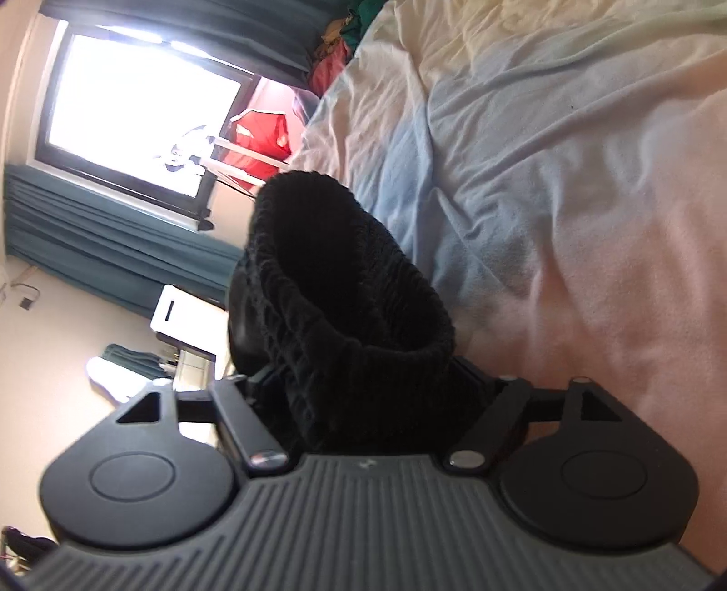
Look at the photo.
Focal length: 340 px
Question: Quick one: depth of the surface at column 92, row 296 in millimetres? Number only.
Answer: 1802

Question: Which is at less depth: the surface at column 531, row 229 or the surface at column 430, row 14?
Answer: surface at column 531, row 229

Question: What distance is the surface at column 520, row 257 from the camera at in millimetres? Number only.
Answer: 158

Question: Depth reading at the surface at column 511, row 284 in millimetres? Number only.
Answer: 161

Question: How far do you reckon the surface at column 511, row 284 is from the surface at column 520, row 257 in millimetres? Number only.
Answer: 14

Question: Let me check the distance from the surface at column 618, row 384 to the surface at column 430, row 14. Report lengths in millimetres. Number only.
Answer: 531

Question: I want to know how far the surface at column 92, row 296 is from the surface at column 221, row 28. Report lengths in millimetres. Number only.
Answer: 1934

Question: Tell me if the surface at column 221, row 28 is nearer to the camera than 2000 mm.
Answer: Yes

